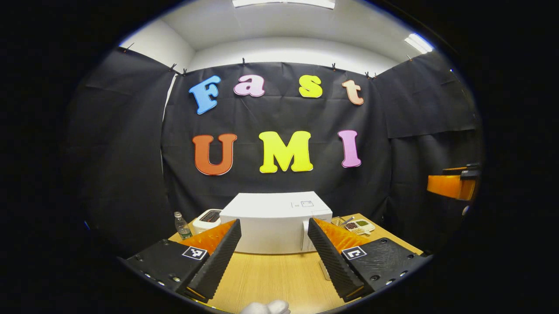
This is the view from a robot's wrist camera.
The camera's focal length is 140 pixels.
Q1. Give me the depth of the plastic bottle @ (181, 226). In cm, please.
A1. 39.0 centimeters

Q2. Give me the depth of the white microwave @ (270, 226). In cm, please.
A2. 40.5 centimeters

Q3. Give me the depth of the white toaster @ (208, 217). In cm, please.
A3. 51.1 centimeters

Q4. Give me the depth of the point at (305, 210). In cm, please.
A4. 43.2 centimeters

